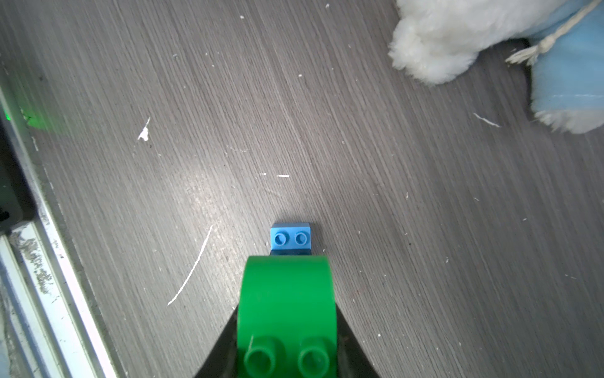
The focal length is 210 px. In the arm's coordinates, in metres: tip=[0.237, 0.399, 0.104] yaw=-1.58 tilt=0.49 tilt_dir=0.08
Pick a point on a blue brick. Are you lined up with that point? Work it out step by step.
Blue brick: pixel (291, 238)
Going straight down, the gripper lands at: (292, 311)
Gap right in the image ≈ -0.004 m
Gap up in the image ≈ 0.017 m
Image right, in the arm's axes = (cos(yaw), sin(yaw)) = (cos(-1.58), sin(-1.58)) = (-0.009, -1.000)
Image up, in the arm's axes = (-sin(yaw), cos(yaw)) = (1.000, -0.009)
Move = gap right * image right + gap up * image up = -0.004 * (-0.009, -1.000) + 0.017 * (1.000, -0.009) = (0.017, 0.004) m
New position = tip + move = (0.237, 0.399) + (0.017, 0.004) = (0.254, 0.403) m
Distance to move = sqrt(0.017^2 + 0.004^2) = 0.017 m
Lined up (within 0.02 m)? 0.017 < 0.02, so yes
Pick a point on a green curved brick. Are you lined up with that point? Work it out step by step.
Green curved brick: pixel (288, 294)
Going straight down, the gripper lands at: (292, 311)
Gap right in the image ≈ -0.001 m
Gap up in the image ≈ 0.017 m
Image right, in the arm's axes = (cos(yaw), sin(yaw)) = (cos(-1.58), sin(-1.58)) = (-0.009, -1.000)
Image up, in the arm's axes = (-sin(yaw), cos(yaw)) = (1.000, -0.009)
Move = gap right * image right + gap up * image up = -0.001 * (-0.009, -1.000) + 0.017 * (1.000, -0.009) = (0.017, 0.001) m
New position = tip + move = (0.237, 0.399) + (0.017, 0.001) = (0.254, 0.400) m
Distance to move = sqrt(0.017^2 + 0.001^2) = 0.017 m
Lined up (within 0.02 m)? 0.017 < 0.02, so yes
